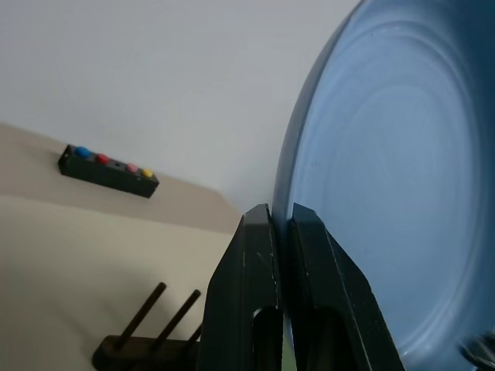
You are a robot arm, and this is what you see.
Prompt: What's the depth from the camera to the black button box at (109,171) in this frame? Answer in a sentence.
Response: The depth is 51.9 cm.

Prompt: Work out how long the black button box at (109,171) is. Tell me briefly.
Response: Around 17.0 cm long.

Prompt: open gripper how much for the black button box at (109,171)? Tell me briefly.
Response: 4.7 cm, roughly.

